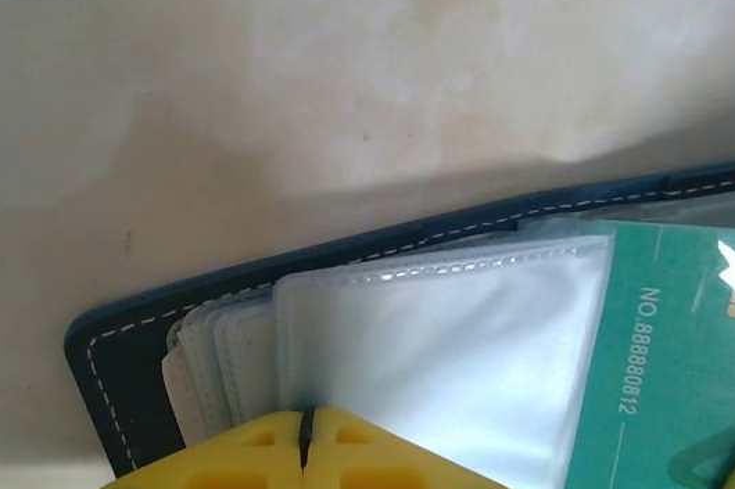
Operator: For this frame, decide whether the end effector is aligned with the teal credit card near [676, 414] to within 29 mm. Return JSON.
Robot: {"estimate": false}
